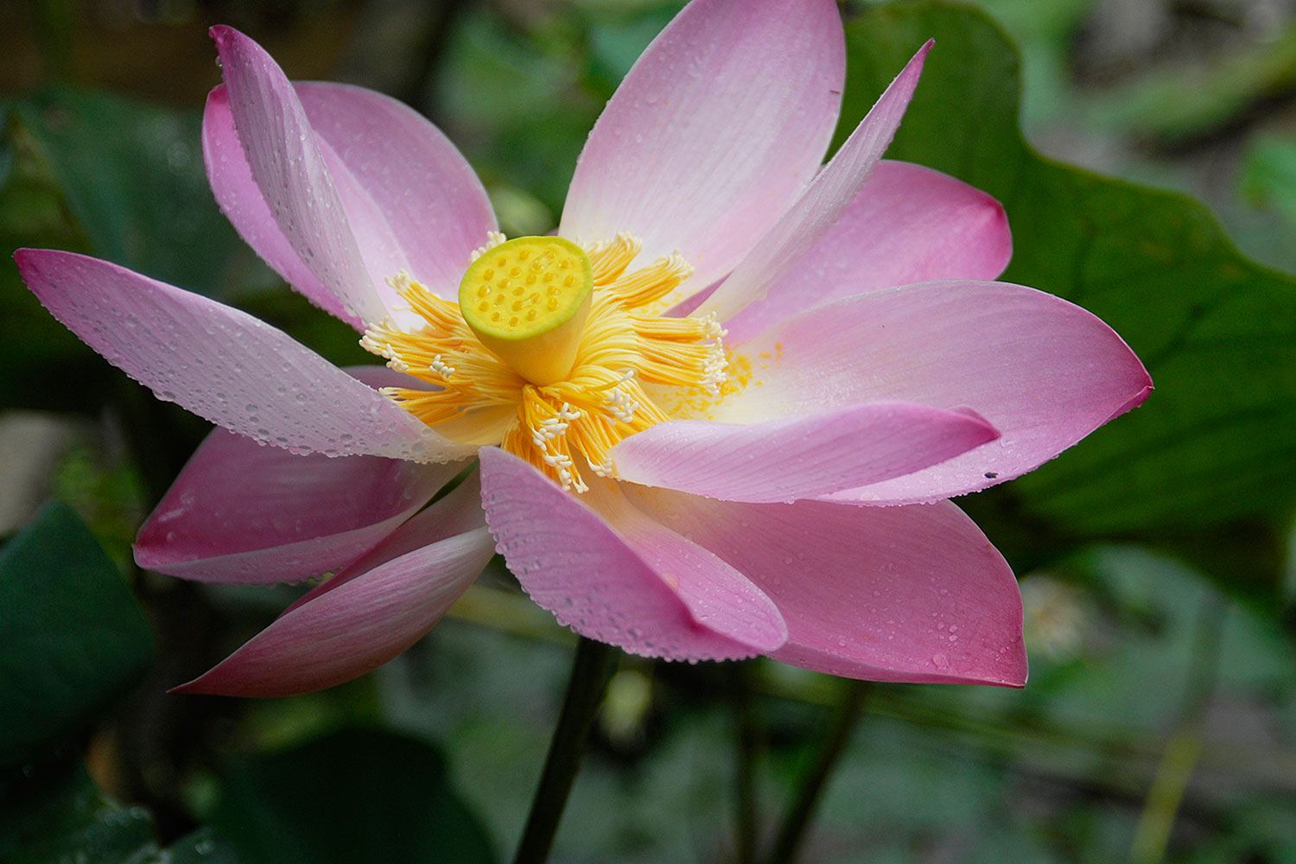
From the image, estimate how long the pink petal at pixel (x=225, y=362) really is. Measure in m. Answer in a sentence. The object referred to as the pink petal at pixel (x=225, y=362) is roughly 0.085 m long.
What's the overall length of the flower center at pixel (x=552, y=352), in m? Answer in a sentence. A ruler laid along the flower center at pixel (x=552, y=352) would read about 0.076 m.
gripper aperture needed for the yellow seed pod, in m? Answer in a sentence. The real width of the yellow seed pod is roughly 0.026 m.
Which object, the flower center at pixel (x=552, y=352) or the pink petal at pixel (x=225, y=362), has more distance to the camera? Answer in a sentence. Comparing the flower center at pixel (x=552, y=352) with the pink petal at pixel (x=225, y=362), the object at greater depth is the flower center.
